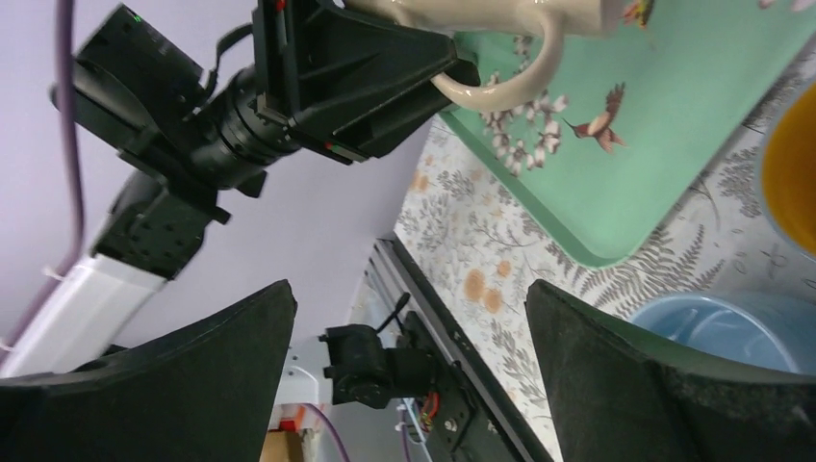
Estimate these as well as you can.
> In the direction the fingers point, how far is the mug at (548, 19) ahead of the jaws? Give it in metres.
0.097
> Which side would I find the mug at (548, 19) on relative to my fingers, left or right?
right
